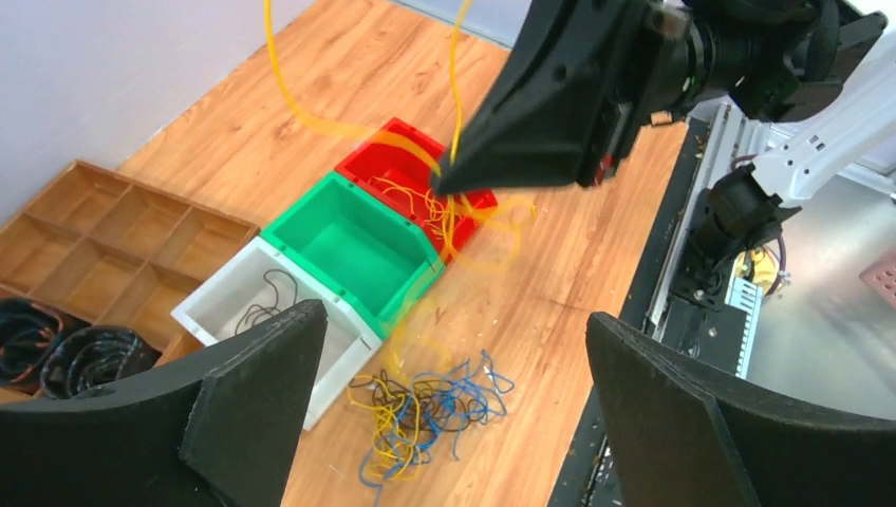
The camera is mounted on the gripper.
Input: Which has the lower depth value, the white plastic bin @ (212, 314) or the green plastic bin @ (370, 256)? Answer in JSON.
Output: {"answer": "white plastic bin"}
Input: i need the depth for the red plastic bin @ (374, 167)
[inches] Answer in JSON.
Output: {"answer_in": 24.6}
